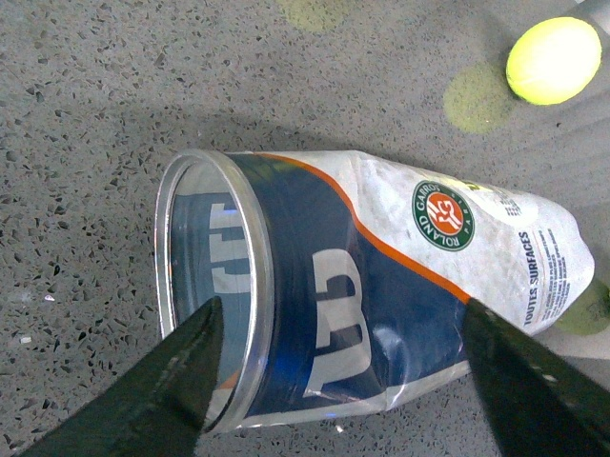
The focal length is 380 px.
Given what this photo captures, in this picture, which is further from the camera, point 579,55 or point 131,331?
point 579,55

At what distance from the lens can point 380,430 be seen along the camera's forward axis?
0.185 meters

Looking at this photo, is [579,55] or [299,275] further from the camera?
[579,55]

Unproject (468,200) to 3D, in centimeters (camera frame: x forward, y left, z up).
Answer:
(16.4, -7.1, 1.5)

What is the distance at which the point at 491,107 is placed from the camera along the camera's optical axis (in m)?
0.303

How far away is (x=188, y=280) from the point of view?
0.135m

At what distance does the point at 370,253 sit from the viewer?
0.120m

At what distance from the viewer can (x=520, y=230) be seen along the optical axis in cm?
17.9

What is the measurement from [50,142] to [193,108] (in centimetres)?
5.4

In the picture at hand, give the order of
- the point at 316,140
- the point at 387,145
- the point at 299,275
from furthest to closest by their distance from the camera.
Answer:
the point at 387,145
the point at 316,140
the point at 299,275

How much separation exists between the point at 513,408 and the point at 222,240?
10.0 centimetres

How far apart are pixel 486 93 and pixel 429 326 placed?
9.80 inches

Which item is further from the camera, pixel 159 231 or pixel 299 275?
pixel 159 231

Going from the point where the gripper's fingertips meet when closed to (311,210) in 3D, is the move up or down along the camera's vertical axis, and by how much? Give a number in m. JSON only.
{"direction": "up", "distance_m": 0.028}

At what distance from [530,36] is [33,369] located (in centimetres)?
38.3

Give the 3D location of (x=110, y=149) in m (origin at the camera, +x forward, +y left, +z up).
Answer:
(0.132, 0.068, 0.030)

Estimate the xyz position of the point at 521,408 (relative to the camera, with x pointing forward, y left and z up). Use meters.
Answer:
(0.077, -0.044, -0.036)

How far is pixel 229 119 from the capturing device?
16.2cm

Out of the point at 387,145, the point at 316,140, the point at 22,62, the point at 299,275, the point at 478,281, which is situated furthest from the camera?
the point at 387,145

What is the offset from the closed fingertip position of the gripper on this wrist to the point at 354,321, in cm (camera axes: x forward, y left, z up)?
(0.5, -0.5, -0.3)

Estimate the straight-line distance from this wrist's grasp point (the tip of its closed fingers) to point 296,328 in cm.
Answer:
1.4

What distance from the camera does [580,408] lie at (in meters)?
0.063

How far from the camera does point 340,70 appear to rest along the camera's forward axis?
8.21 inches

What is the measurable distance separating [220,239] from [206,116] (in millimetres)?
55

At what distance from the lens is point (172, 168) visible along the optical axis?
0.125 m

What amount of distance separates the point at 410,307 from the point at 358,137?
115mm

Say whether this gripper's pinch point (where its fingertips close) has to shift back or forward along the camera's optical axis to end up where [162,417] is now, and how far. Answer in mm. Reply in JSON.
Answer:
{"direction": "back", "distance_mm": 33}
